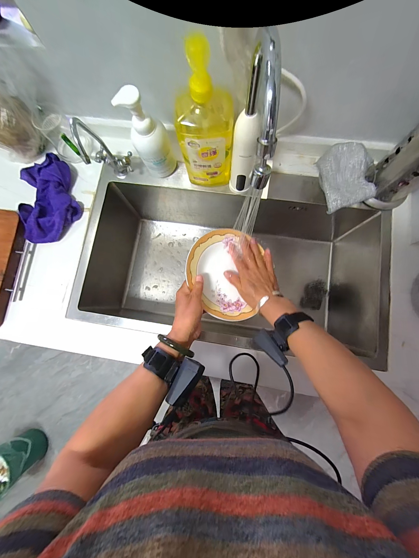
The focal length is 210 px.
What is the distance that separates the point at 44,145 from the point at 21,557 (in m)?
0.774

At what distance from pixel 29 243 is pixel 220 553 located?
674mm

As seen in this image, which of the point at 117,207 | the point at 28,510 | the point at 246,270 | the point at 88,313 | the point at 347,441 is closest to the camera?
the point at 28,510

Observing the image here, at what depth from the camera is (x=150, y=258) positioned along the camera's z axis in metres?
0.757

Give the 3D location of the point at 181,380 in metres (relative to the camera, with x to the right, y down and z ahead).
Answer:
(-0.043, 0.155, 0.326)

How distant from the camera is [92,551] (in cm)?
14.5

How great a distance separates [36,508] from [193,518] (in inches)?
5.97

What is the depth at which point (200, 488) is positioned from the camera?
0.177 metres

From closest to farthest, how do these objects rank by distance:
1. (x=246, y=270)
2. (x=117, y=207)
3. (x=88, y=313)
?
(x=246, y=270) → (x=88, y=313) → (x=117, y=207)

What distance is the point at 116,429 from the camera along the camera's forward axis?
0.283m

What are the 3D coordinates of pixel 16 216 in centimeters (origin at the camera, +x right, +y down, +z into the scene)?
(-48.4, -15.6, 53.5)

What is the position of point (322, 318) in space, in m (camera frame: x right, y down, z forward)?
(0.363, 0.126, 0.686)

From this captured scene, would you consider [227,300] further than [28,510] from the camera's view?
Yes

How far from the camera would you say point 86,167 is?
1.900ft

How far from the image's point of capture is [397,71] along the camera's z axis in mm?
431

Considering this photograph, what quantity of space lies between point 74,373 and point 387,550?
1498 mm

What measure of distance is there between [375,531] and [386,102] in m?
0.703

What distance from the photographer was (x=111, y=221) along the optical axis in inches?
26.58

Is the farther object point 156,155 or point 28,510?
point 156,155

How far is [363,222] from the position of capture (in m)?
0.583

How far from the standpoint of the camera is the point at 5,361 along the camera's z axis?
131.6cm

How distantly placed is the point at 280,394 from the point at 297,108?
129.8cm

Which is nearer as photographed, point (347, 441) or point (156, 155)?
point (347, 441)
